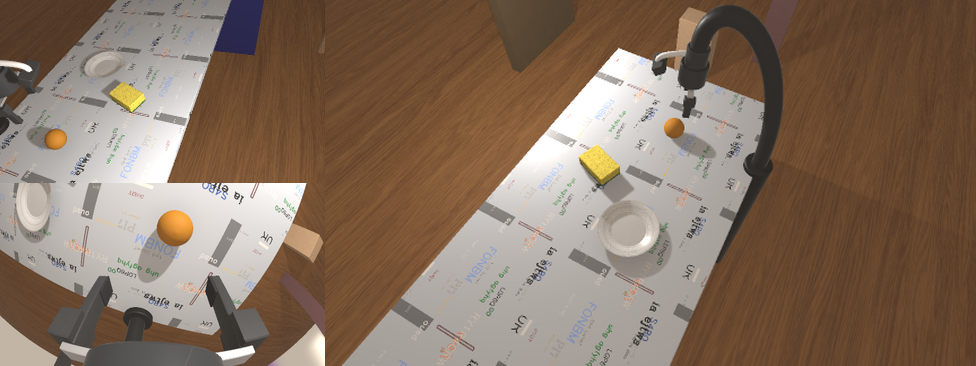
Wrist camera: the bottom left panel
In the gripper's camera frame, the direction toward the ball is up.
Right now, the plate is 40.9 centimetres from the gripper tips.
To reach the ball, the hand has to go right.
To be level with the ball, the gripper must still advance 11.1 centimetres.
